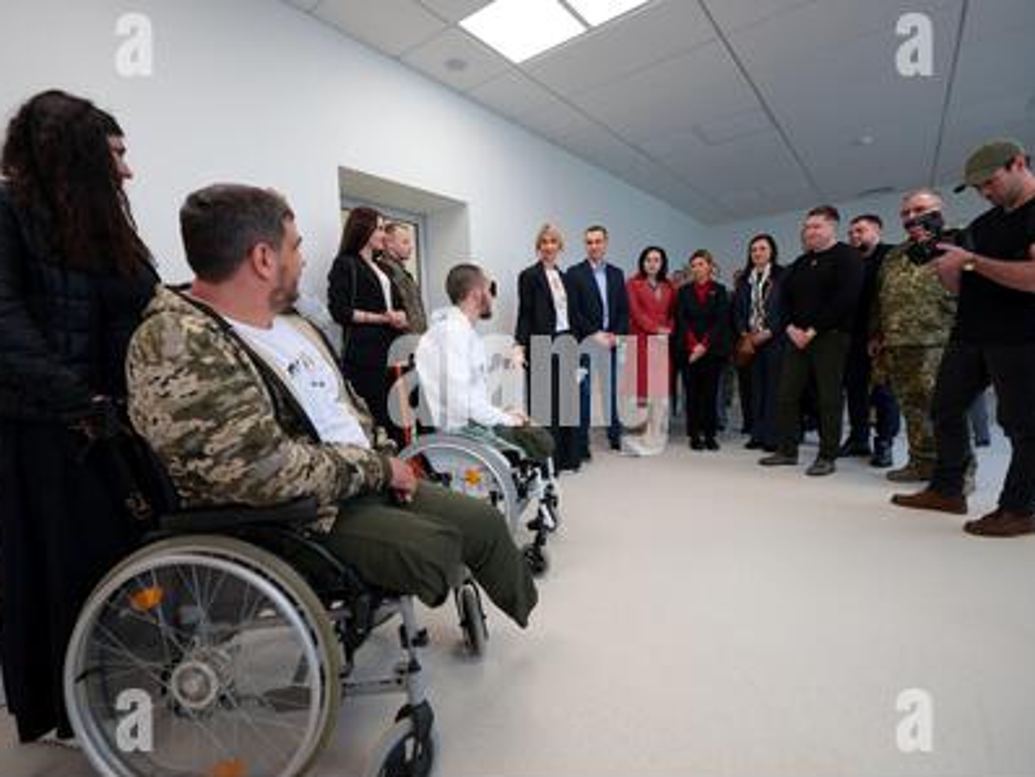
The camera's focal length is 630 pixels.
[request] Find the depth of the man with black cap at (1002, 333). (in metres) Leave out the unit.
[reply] 2.59
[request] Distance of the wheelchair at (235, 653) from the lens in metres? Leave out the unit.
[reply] 1.40
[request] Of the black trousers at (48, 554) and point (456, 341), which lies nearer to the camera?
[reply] black trousers at (48, 554)
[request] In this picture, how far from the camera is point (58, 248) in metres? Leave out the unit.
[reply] 1.47
